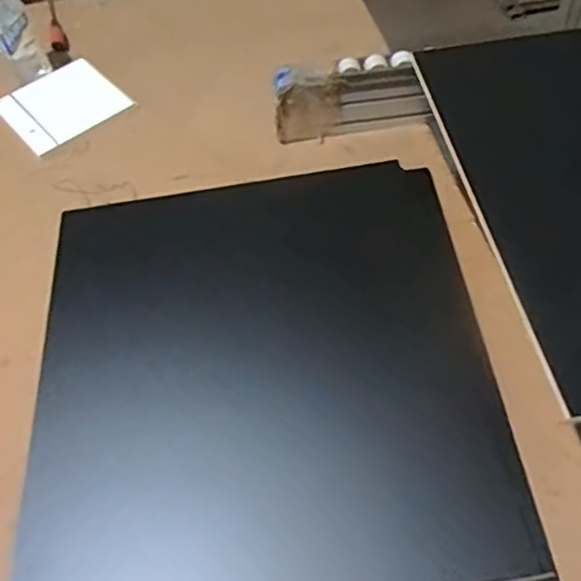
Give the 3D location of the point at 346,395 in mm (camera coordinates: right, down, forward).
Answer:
(77, 140, 845)

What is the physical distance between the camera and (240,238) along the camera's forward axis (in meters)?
0.826

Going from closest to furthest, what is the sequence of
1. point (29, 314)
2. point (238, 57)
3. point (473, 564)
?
point (473, 564) < point (29, 314) < point (238, 57)

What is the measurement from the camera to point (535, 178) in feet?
2.878

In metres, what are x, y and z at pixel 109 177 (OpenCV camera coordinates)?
(-0.302, -0.193, 1.029)

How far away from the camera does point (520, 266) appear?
2.822 feet

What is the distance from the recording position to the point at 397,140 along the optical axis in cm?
98.2

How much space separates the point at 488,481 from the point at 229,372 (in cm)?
36.4

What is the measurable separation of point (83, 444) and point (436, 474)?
1.464ft

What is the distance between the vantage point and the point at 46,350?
0.793m

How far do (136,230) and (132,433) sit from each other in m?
0.271

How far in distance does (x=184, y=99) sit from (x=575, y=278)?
28.61 inches

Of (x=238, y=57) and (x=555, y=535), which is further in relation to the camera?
(x=238, y=57)

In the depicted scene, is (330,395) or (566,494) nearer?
(566,494)

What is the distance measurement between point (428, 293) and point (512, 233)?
152 millimetres

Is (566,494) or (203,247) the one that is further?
(203,247)

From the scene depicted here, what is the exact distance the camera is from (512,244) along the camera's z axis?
2.847ft

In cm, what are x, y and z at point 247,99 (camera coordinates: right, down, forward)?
(-7.5, -34.5, 107.7)

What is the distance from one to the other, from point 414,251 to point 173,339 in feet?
1.160

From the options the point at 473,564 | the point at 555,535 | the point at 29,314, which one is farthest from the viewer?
the point at 29,314

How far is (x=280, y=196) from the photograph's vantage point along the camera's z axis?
84.6 cm

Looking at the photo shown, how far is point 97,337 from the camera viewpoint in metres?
0.784

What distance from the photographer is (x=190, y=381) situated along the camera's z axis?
0.787 meters
